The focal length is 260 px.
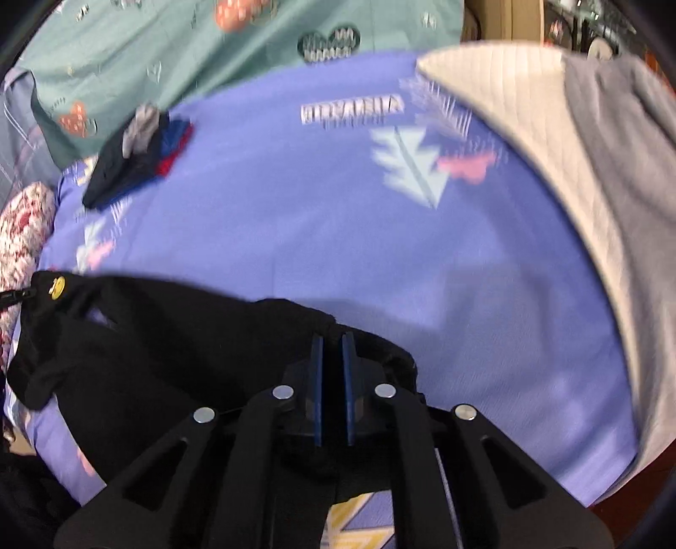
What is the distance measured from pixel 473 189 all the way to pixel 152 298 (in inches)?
14.00

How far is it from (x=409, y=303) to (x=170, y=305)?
0.200m

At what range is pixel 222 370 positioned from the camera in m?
0.156

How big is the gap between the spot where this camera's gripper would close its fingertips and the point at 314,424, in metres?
0.064

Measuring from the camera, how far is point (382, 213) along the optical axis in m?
0.260

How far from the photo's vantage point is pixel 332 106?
37.6 cm

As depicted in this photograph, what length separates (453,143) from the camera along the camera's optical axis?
314 millimetres

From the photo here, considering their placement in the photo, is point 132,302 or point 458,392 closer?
point 458,392

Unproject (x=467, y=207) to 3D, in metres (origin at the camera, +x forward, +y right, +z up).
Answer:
(0.249, 0.143, 0.074)

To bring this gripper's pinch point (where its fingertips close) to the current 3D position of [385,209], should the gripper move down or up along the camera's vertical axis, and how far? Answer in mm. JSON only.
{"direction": "up", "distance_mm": 106}

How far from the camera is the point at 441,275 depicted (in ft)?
0.690

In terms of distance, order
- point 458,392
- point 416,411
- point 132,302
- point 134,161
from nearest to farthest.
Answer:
point 416,411 < point 458,392 < point 132,302 < point 134,161

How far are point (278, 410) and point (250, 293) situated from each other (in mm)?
174

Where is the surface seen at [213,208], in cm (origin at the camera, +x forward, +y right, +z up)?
(30.4, -15.7, 8.8)

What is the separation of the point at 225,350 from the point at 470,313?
18.6cm

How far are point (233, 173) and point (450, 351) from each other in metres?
0.345

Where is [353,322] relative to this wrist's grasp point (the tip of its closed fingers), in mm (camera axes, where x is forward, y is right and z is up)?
(71, 13, 0)

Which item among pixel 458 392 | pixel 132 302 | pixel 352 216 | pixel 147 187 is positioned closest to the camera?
pixel 458 392

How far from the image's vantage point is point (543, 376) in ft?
0.458

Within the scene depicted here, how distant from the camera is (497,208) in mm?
241

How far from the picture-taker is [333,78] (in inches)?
15.83

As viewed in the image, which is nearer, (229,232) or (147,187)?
(229,232)

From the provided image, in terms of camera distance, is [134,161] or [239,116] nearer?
[134,161]

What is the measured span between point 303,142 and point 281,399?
0.360 meters

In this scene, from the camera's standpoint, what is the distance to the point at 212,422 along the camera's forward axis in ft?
0.199

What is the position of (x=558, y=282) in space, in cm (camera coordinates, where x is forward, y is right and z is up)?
(18.1, 21.4, -0.6)

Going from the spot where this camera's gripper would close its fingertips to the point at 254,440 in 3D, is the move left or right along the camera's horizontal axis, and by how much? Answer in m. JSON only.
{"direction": "left", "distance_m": 0.022}
